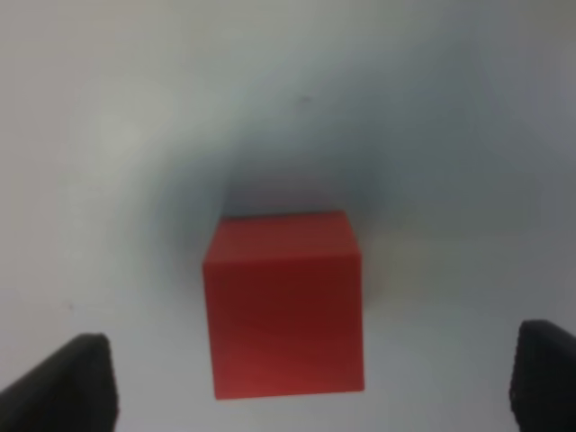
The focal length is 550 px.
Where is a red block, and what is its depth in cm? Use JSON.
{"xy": [283, 274], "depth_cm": 13.5}
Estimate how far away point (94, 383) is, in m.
0.109
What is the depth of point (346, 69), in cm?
16.2
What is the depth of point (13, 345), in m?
0.181
